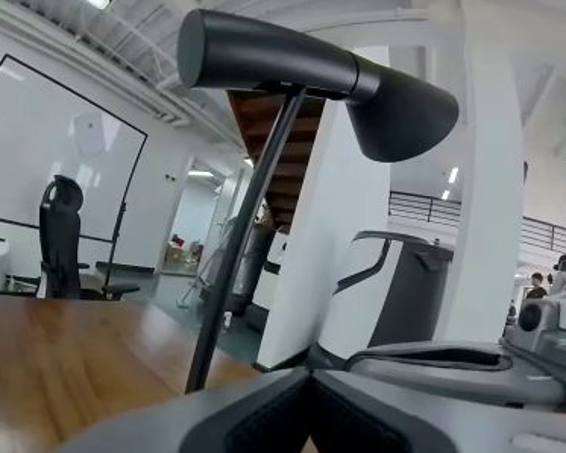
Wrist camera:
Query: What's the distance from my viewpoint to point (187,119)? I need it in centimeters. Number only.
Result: 314
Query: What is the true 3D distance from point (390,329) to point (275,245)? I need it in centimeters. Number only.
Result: 130
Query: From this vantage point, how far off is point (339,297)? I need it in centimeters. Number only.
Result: 137
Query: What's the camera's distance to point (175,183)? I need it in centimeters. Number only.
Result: 367
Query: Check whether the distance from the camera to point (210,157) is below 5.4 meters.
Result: Yes.
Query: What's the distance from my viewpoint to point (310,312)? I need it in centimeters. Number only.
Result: 154
